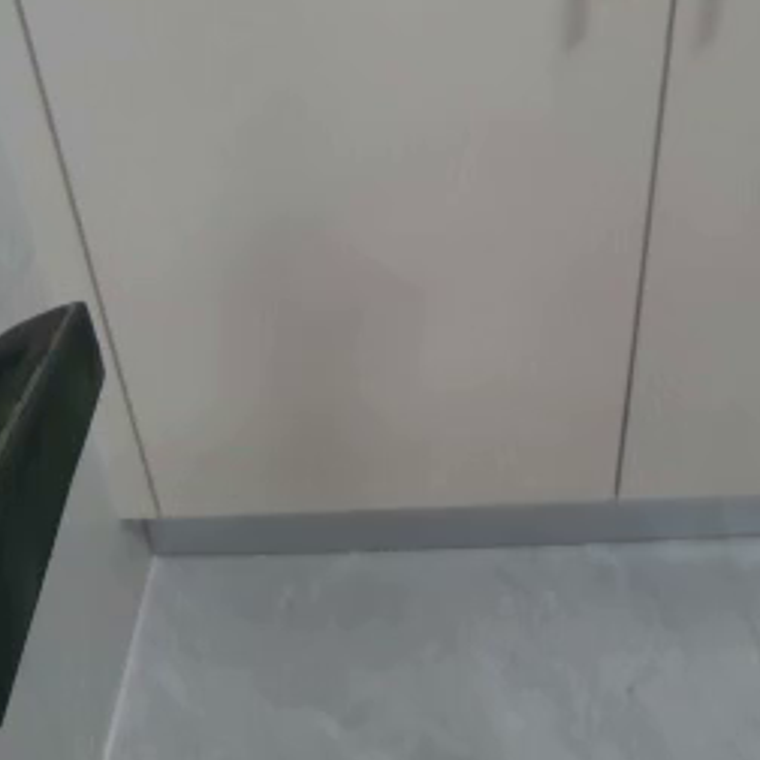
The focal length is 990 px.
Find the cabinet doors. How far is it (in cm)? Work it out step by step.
Location: (336, 122)
Endpoints: (67, 167), (649, 167)
Size in the image = 649 − 67 = 582 px
True size ≈ 35.7 cm
Distance from the camera = focal length × true size / size in the image = 990 × 35.7 / 582 = 60.7 cm
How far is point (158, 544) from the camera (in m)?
0.90
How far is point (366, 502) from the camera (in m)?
0.78
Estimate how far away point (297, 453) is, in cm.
75.1
